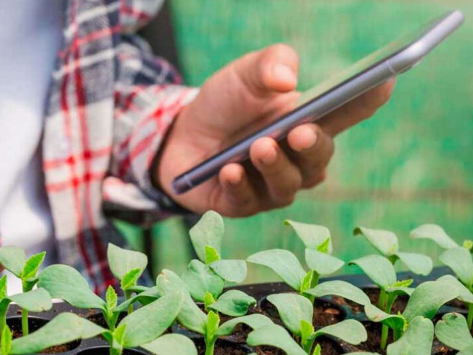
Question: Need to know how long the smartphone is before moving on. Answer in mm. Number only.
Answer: 145

